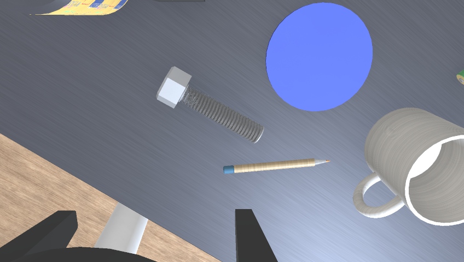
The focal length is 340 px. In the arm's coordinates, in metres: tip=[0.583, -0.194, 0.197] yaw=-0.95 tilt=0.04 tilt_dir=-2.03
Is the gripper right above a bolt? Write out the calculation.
Bolt: at (206, 105)
Where the gripper would land: (192, 102)
Offset right in the picture ≈ 0.012 m
Offset up in the picture ≈ -0.004 m
Picture right, in the arm's axes = (cos(yaw), sin(yaw)) = (cos(-0.95), sin(-0.95)) = (0.582, -0.813)
Picture up, in the arm's axes = (-sin(yaw), cos(yaw)) = (0.813, 0.582)
Move = offset right × picture right + offset up × picture up = 0.012 × (0.582, -0.813) + (-0.004) × (0.813, 0.582) = (0.004, -0.012) m
Goal = tip + move = (0.583, -0.194) + (0.004, -0.012) = (0.587, -0.206) m
Distance to move = √(0.004² + (-0.012)²) = 0.013 m
Lined up (within 0.02 m)? 0.013 < 0.02, so yes
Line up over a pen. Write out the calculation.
Pen: at (272, 165)
Where the gripper would land: (192, 102)
Offset right in the picture ≈ 0.080 m
Offset up in the picture ≈ -0.072 m
Picture right, in the arm's axes = (cos(yaw), sin(yaw)) = (cos(-0.95), sin(-0.95)) = (0.582, -0.813)
Picture up, in the arm's axes = (-sin(yaw), cos(yaw)) = (0.813, 0.582)
Move = offset right × picture right + offset up × picture up = 0.080 × (0.582, -0.813) + (-0.072) × (0.813, 0.582) = (-0.012, -0.107) m
Goal = tip + move = (0.583, -0.194) + (-0.012, -0.107) = (0.571, -0.301) m
Distance to move = √((-0.012)² + (-0.107)²) = 0.108 m
Lined up before moving (within 0.02 m)? 0.108 ≥ 0.02, so no
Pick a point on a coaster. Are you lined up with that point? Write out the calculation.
Coaster: at (319, 57)
Where the gripper would land: (192, 102)
Offset right in the picture ≈ 0.120 m
Offset up in the picture ≈ 0.039 m
Picture right, in the arm's axes = (cos(yaw), sin(yaw)) = (cos(-0.95), sin(-0.95)) = (0.582, -0.813)
Picture up, in the arm's axes = (-sin(yaw), cos(yaw)) = (0.813, 0.582)
Move = offset right × picture right + offset up × picture up = 0.120 × (0.582, -0.813) + 0.039 × (0.813, 0.582) = (0.102, -0.075) m
Goal = tip + move = (0.583, -0.194) + (0.102, -0.075) = (0.685, -0.269) m
Distance to move = √(0.102² + (-0.075)²) = 0.127 m
Lined up (within 0.02 m)? 0.127 ≥ 0.02, so no
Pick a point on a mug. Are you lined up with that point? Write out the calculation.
Mug: at (429, 178)
Where the gripper would land: (192, 102)
Offset right in the picture ≈ 0.243 m
Offset up in the picture ≈ -0.084 m
Picture right, in the arm's axes = (cos(yaw), sin(yaw)) = (cos(-0.95), sin(-0.95)) = (0.582, -0.813)
Picture up, in the arm's axes = (-sin(yaw), cos(yaw)) = (0.813, 0.582)
Move = offset right × picture right + offset up × picture up = 0.243 × (0.582, -0.813) + (-0.084) × (0.813, 0.582) = (0.073, -0.246) m
Goal = tip + move = (0.583, -0.194) + (0.073, -0.246) = (0.656, -0.440) m
Distance to move = √(0.073² + (-0.246)²) = 0.257 m
Lined up (within 0.02 m)? 0.257 ≥ 0.02, so no
